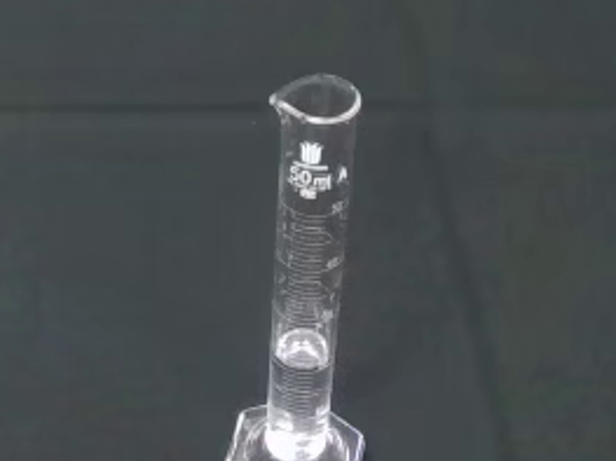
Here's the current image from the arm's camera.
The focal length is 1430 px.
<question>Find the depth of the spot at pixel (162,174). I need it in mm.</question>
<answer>about 755 millimetres</answer>
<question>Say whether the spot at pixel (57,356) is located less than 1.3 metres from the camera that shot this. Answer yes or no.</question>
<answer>yes</answer>
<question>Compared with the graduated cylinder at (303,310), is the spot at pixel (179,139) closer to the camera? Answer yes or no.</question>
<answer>no</answer>
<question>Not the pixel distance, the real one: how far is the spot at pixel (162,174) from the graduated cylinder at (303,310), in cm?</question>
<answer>about 23 centimetres</answer>
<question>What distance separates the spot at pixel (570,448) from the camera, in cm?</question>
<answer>about 64 centimetres</answer>
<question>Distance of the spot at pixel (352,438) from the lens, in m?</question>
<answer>about 0.63 metres</answer>
